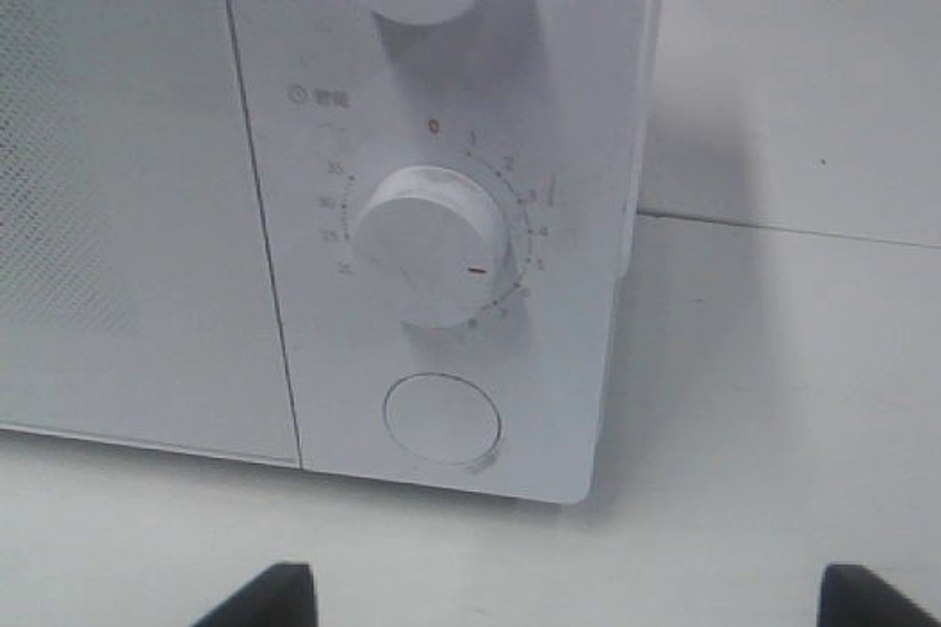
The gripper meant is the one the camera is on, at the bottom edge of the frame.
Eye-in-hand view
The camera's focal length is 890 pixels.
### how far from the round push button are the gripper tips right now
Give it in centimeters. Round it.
~15 cm.

